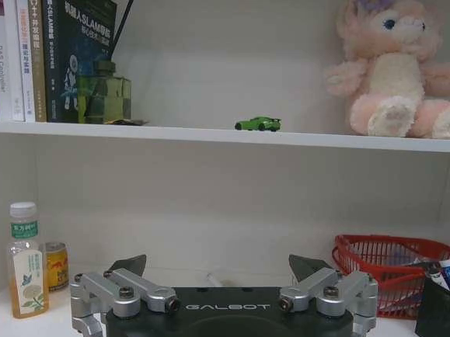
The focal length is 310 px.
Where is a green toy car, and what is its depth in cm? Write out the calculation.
Location: (258, 123)
Endpoints: (236, 123), (280, 124)
Size in pixels = sqrt((280 - 236)**2 + (124 - 123)**2) = 44 px
Real size ~ 7.7 cm
Distance = focal length * real size / size in pixels = 310 * 7.7 / 44 = 54.2 cm
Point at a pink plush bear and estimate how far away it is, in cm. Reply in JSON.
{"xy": [391, 70], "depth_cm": 53.8}
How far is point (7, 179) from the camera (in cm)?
63.0
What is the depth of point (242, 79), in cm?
67.4
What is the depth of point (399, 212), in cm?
72.0
